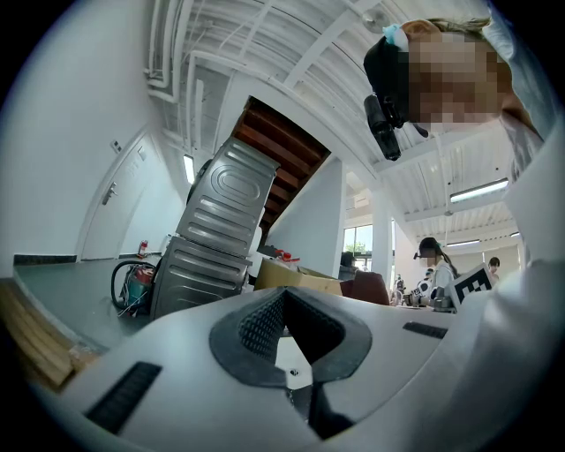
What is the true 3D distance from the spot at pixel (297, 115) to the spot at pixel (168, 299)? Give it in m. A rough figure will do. Roughly 1.94m.
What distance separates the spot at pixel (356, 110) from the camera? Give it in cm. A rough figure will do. Roughly 116cm.
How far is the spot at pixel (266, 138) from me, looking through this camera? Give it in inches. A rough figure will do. Roughly 63in.
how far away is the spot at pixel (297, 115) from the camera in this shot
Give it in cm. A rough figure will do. Roughly 123cm.
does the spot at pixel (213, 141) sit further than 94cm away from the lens Yes.
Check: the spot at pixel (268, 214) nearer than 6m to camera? Yes.
